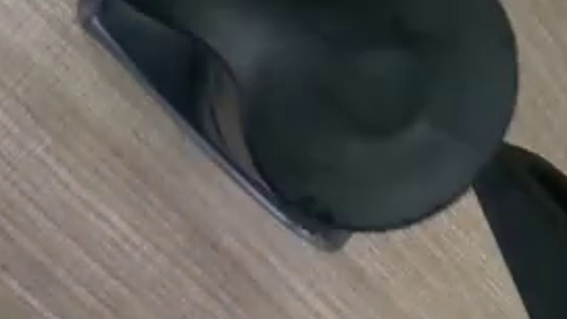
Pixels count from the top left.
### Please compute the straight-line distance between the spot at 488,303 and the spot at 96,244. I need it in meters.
0.139

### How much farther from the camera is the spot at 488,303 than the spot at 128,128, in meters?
0.051

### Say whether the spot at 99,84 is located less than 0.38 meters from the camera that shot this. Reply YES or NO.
YES

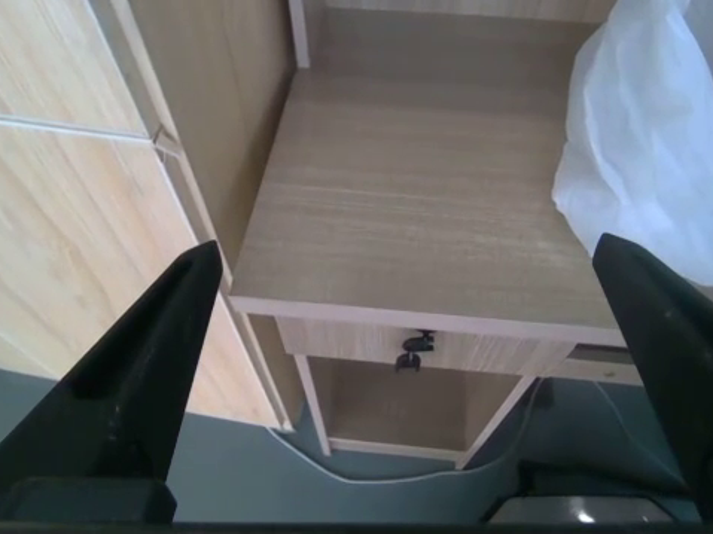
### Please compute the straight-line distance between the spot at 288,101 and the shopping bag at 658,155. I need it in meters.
0.377

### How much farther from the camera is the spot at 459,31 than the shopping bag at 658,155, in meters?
0.261

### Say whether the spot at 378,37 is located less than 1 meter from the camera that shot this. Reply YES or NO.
YES

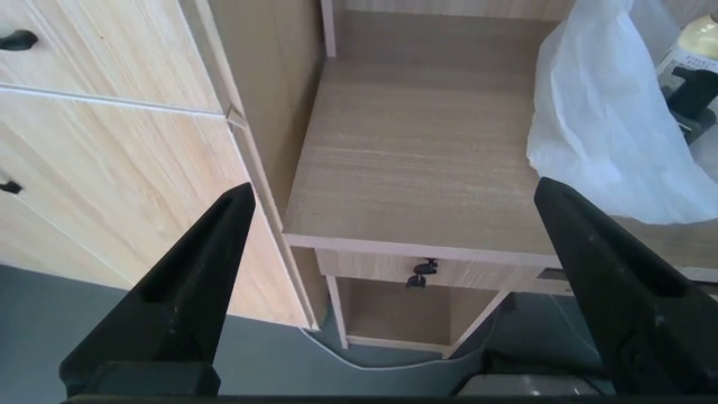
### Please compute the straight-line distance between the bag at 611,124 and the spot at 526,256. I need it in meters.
0.164

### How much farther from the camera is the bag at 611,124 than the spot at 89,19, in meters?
0.096

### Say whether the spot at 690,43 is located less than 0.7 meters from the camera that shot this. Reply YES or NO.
YES

